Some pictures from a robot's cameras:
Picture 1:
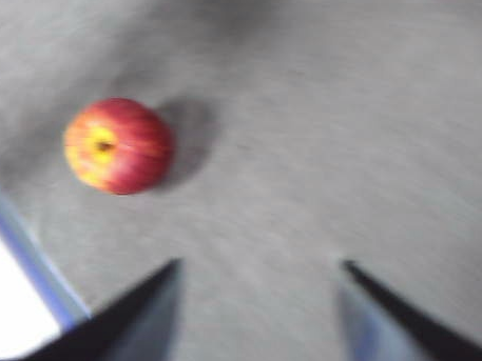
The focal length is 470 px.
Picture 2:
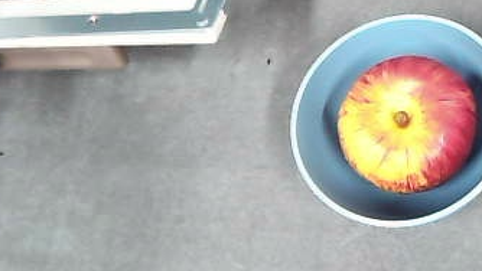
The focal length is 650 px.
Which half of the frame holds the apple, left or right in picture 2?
right
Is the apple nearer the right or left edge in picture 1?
left
